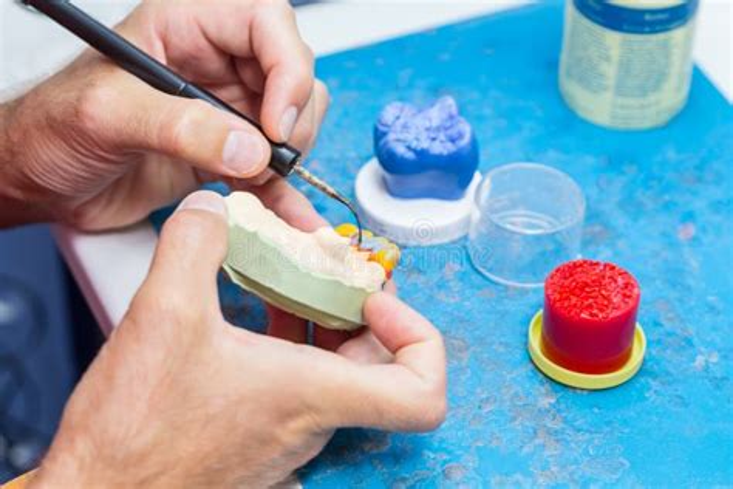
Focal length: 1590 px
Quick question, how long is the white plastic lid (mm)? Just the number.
48

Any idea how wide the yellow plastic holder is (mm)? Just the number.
43

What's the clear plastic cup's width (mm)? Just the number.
49

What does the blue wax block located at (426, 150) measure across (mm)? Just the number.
46

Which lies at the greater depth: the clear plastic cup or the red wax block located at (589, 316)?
clear plastic cup

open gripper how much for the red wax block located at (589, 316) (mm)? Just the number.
35

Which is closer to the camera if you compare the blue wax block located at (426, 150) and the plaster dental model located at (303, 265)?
plaster dental model

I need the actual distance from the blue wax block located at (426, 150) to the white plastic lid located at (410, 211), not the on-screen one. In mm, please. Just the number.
31

